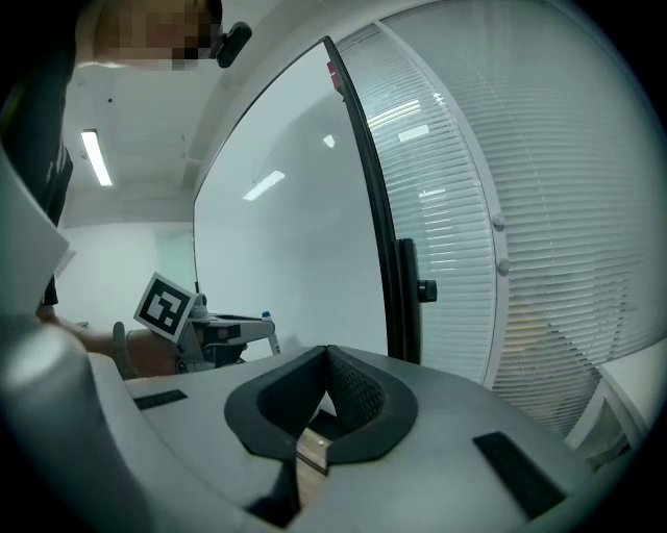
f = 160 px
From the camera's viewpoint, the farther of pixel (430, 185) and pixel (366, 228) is pixel (430, 185).
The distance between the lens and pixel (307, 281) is 25.0 centimeters.
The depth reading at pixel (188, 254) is 286.7 centimeters.
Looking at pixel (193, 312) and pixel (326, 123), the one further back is pixel (326, 123).
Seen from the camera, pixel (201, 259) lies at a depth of 75.9 centimeters.
